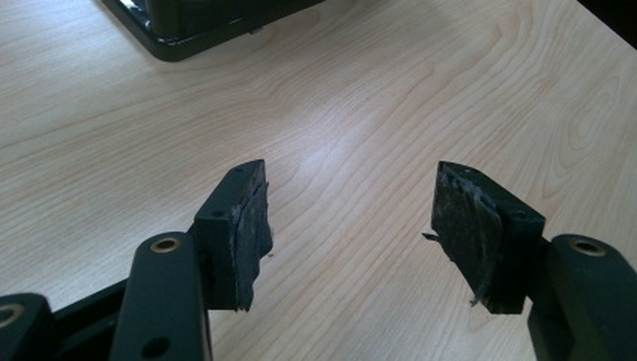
- Is the surface at <53, 307> in front of the surface at <269, 184>, as seen from the camera? (yes/no)
- yes
- Compute the depth of the surface at <406, 333> in camera coordinates. [cm] Tell me briefly.
- Estimated at 16.5 cm.
- How far would I have to move to get from the surface at <406, 333> to the surface at <53, 307> in a straight line (cm)? Tell me briefly.
- Around 15.6 cm, point to point.
- What's the distance to the surface at <422, 57> from the camera position (cm)? Tell me briefly.
- 27.2 cm.
- Answer this for the image: the surface at <29, 86> closer to the camera than the surface at <467, 127>? (yes/no)
- yes
- What's the distance from my viewpoint to the surface at <334, 330> (cm)? Answer in a sentence.
- The depth is 15.5 cm.
- distance the surface at <269, 184> and the surface at <334, 330>
[cm] Answer in a sentence.
- My estimate is 8.0 cm.
